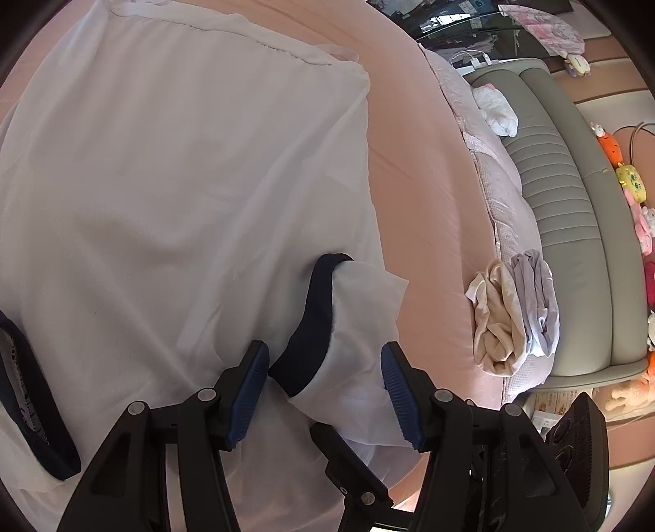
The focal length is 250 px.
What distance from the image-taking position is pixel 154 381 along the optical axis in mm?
85

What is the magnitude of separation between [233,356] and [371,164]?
21.1 centimetres

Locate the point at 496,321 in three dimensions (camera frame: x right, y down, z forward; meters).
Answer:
(0.240, 0.058, 0.288)

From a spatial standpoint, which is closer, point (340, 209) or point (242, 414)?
point (242, 414)

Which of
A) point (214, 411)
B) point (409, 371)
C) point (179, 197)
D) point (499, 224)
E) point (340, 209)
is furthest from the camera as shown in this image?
point (499, 224)

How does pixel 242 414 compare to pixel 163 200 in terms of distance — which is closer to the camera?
pixel 242 414

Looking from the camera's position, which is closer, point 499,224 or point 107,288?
point 107,288

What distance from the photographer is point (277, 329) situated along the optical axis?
123mm

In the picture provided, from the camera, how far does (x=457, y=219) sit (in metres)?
0.345

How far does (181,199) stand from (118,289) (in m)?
0.057

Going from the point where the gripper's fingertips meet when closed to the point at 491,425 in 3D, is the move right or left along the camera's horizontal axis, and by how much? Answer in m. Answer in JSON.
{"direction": "right", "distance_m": 0.055}

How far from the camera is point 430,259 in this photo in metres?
0.261

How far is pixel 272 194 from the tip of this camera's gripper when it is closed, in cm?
8.8

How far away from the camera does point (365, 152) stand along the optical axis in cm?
20.6

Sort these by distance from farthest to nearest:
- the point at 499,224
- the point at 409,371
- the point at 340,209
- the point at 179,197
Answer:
the point at 499,224, the point at 340,209, the point at 179,197, the point at 409,371

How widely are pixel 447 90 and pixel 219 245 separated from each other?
948 millimetres

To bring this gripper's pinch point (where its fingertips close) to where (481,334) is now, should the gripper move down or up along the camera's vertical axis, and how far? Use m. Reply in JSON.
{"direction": "down", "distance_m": 0.042}

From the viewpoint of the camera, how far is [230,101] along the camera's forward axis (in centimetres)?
14.0

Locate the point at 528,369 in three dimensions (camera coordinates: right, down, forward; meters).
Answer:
(0.450, 0.197, 0.392)

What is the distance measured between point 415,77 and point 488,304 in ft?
1.800

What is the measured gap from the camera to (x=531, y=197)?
0.678 m

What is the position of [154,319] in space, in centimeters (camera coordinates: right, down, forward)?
(-7.5, 1.8, 9.3)

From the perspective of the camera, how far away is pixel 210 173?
0.407 feet

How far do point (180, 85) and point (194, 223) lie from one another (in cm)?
11.4

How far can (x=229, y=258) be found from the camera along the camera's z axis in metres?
0.114

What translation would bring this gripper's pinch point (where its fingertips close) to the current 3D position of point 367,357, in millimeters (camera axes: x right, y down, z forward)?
(24, 8, 2)

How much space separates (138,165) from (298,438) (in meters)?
0.169
